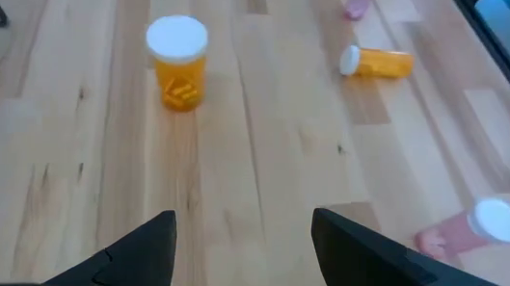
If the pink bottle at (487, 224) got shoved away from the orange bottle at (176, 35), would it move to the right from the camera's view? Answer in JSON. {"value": "yes"}
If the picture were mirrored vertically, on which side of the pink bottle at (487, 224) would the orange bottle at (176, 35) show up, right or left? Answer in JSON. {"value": "left"}
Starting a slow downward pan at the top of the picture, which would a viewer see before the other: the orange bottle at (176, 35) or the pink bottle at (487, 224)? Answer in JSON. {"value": "the orange bottle"}
